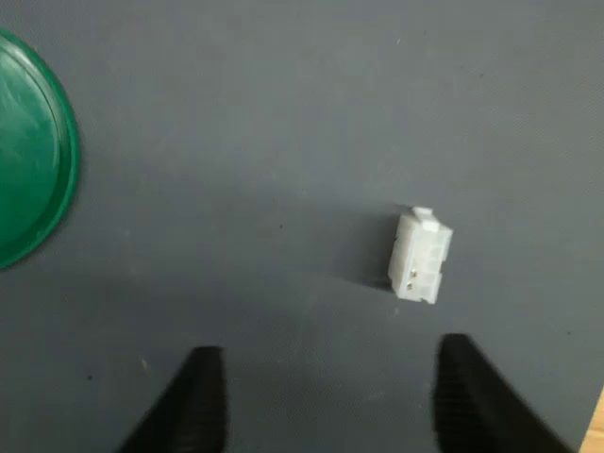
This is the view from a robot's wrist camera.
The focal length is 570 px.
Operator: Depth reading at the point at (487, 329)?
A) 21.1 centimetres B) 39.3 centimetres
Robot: A
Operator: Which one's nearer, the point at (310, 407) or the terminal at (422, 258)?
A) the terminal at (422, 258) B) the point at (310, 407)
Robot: B
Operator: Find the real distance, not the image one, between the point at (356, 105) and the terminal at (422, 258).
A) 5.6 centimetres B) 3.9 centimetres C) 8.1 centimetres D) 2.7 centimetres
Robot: A
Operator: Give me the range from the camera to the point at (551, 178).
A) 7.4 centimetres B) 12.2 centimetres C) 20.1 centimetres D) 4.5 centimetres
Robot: C
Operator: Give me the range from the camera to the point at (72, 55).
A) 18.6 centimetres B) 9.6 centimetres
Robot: A
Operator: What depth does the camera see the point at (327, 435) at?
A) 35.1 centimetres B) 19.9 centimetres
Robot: B
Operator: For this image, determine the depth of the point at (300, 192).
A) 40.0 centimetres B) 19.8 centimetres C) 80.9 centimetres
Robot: B
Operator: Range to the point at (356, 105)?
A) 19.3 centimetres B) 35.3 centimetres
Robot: A
